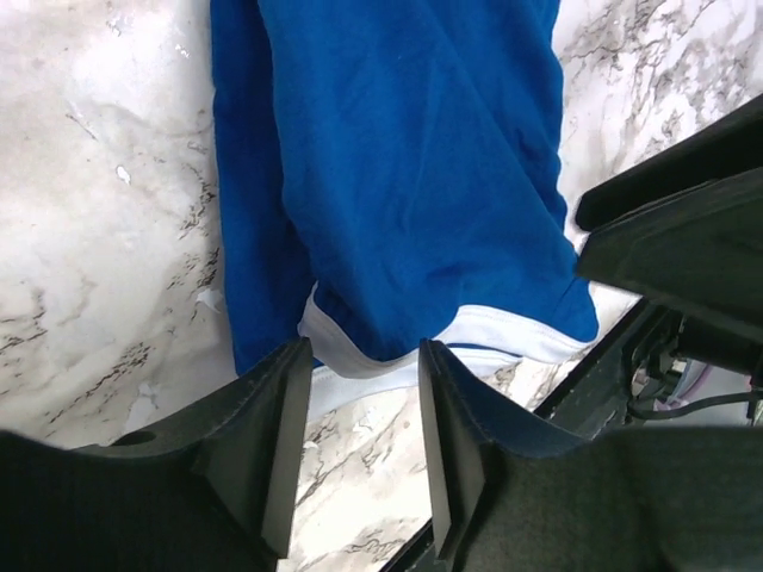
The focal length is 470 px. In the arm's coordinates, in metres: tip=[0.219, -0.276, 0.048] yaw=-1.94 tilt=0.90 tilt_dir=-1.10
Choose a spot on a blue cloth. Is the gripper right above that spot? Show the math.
Blue cloth: at (388, 130)
Going straight down, the gripper lands at: (364, 351)
Error right in the image ~ 0.023 m
Error up in the image ~ 0.069 m
Image right, in the arm's axes = (cos(yaw), sin(yaw)) = (cos(-1.94), sin(-1.94)) = (-0.361, -0.933)
Image up, in the arm's axes = (-sin(yaw), cos(yaw)) = (0.933, -0.361)
Move = error right * image right + error up * image up = 0.023 * (-0.361, -0.933) + 0.069 * (0.933, -0.361) = (0.056, -0.046) m
Goal = tip + move = (0.219, -0.276) + (0.056, -0.046) = (0.275, -0.322) m
Distance to move = sqrt(0.056**2 + (-0.046)**2) = 0.072 m
Lined up (within 0.02 m)? 0.072 >= 0.02, so no
